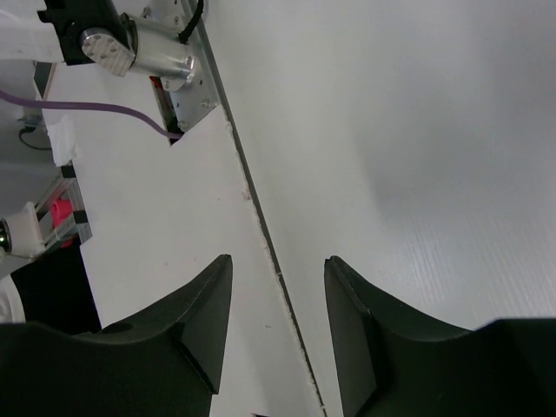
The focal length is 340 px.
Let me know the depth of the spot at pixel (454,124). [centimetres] It's roughly 27.0 centimetres from the lens.
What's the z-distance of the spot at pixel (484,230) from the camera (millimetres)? About 267 millimetres.
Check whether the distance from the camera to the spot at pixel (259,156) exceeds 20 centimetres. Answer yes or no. Yes.
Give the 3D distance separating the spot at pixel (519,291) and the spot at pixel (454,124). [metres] It comes to 0.138 metres.
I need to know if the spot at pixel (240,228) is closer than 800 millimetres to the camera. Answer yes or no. Yes.
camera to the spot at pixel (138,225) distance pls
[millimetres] Roughly 610 millimetres from the viewpoint.
